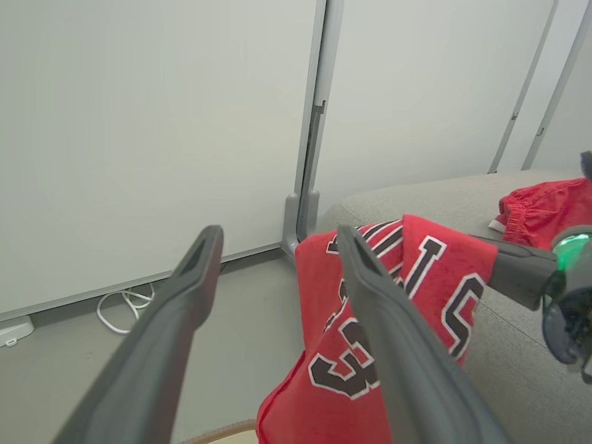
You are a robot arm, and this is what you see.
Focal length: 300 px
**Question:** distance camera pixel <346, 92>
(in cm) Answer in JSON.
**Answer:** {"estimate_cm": 80.8}

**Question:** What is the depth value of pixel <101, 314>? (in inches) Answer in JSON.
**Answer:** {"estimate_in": 28.1}

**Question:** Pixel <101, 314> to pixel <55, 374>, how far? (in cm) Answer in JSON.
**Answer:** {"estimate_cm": 15.9}

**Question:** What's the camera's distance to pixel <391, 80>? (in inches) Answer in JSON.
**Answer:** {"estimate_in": 34.2}

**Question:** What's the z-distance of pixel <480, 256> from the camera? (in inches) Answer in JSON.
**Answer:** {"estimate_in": 6.3}

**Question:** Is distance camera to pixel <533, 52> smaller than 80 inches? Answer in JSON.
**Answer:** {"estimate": true}

